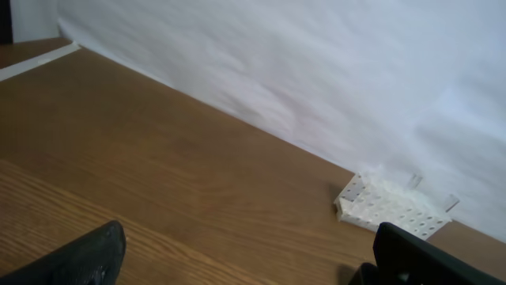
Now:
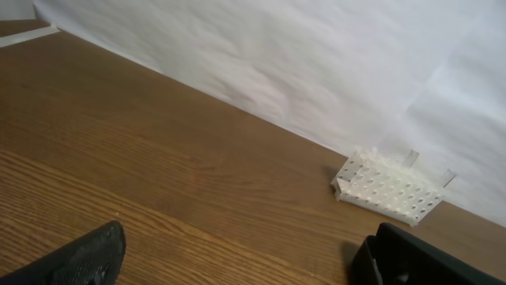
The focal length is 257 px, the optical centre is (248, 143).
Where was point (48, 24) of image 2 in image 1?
[70, 41]
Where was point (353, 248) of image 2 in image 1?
[349, 272]
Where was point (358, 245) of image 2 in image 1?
[354, 270]
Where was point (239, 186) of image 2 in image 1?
[242, 208]
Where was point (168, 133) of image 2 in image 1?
[178, 153]
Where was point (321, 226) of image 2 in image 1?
[319, 249]
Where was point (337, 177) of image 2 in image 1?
[340, 197]
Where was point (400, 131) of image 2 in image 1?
[407, 149]
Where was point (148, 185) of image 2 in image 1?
[156, 209]
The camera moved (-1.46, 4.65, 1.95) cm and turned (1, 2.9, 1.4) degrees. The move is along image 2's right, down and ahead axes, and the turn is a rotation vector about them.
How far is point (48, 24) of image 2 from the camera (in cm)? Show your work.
In image 1: (70, 41)
Lens distortion: small
Without the rotation = (70, 41) rotated by (-1, -2.9, -1.4) degrees = (49, 47)
Parallax in y = 47 - 24 = 23 px
Pixels from centre = 47 - 143 = -96 px
Depth = (focal length * move down - pixels from centre * move ahead) / parallax = (257 * 4.65 - (-96) * 1.95) / 23 = (1195.05 - (-187.2)) / 23 = 1382.25 / 23 = 60.1 cm
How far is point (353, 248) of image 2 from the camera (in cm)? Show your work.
In image 1: (349, 272)
Lens distortion: small
Without the rotation = (349, 272) rotated by (-1, -2.9, -1.4) degrees = (338, 273)
Parallax in y = 273 - 248 = 25 px
Pixels from centre = 273 - 143 = 130 px
Depth = (focal length * move down - pixels from centre * move ahead) / parallax = (257 * 4.65 - 130 * 1.95) / 25 = (1195.05 - 253.5) / 25 = 941.55 / 25 = 37.7 cm
